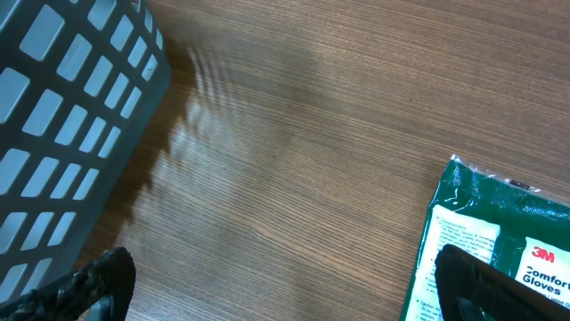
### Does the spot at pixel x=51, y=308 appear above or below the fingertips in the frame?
Below

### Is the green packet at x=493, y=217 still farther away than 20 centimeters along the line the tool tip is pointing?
No

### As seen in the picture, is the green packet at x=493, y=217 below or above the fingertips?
Above

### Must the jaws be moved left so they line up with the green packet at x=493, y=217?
No

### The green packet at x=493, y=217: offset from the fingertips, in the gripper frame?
Right 17.0 centimeters, down 7.2 centimeters and forward 12.0 centimeters

